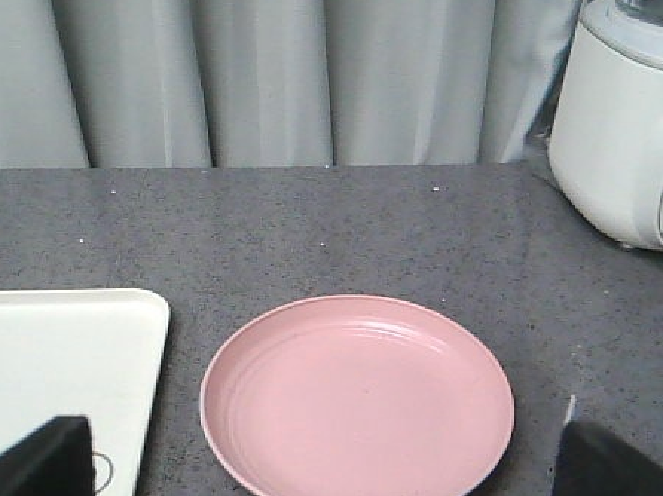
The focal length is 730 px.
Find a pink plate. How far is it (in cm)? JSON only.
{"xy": [354, 409], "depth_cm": 49.0}
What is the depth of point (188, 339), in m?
0.556
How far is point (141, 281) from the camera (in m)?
0.615
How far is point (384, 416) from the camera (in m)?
0.485
